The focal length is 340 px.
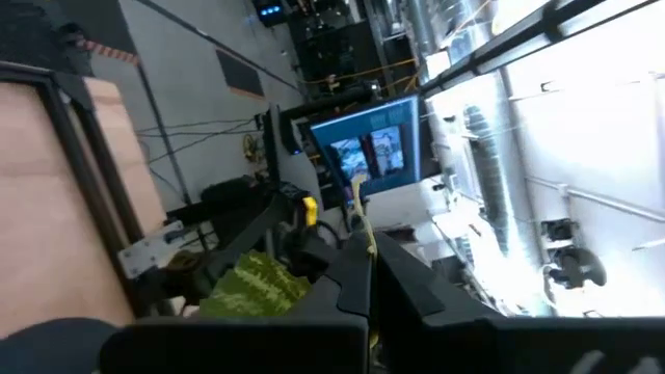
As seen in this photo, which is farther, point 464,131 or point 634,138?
point 464,131

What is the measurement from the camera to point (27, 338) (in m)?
0.399

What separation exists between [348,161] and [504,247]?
3.729 m

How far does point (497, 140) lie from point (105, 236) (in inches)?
161.22

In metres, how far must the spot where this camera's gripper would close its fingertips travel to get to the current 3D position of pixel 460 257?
5.727

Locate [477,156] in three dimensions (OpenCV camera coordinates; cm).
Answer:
(183.0, -43.8, 432.0)

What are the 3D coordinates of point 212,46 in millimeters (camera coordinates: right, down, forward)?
(-1231, -1446, 3355)

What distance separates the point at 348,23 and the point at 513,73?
281.3cm

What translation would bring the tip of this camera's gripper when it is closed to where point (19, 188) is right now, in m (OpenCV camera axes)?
(-0.425, -0.021, 0.328)

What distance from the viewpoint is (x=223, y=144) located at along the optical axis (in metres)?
3.029

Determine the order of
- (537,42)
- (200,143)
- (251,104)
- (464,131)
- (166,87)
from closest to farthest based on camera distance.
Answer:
(537,42), (166,87), (200,143), (251,104), (464,131)

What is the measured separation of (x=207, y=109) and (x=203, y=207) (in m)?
1.902

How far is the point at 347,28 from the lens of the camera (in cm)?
541.1

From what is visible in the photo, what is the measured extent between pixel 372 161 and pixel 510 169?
307.4 centimetres

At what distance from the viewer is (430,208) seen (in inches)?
215.45

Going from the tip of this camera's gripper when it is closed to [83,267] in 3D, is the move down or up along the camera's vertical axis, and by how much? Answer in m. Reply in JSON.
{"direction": "down", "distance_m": 0.096}

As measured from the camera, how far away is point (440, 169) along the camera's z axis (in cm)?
545.2

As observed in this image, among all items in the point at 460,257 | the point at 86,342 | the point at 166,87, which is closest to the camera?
the point at 86,342

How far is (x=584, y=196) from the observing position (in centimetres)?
312.3

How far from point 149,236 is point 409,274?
665 millimetres

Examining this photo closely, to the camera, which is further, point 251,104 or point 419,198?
point 419,198

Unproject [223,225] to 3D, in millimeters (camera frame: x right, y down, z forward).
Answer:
(-748, 239, 2260)

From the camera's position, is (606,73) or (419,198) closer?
(606,73)

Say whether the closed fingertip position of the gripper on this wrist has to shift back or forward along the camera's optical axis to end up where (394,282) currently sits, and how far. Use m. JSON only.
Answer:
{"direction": "back", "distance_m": 0.037}

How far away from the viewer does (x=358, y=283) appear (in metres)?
0.070

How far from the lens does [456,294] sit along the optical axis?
0.065m

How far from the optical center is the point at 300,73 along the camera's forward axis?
569.0cm
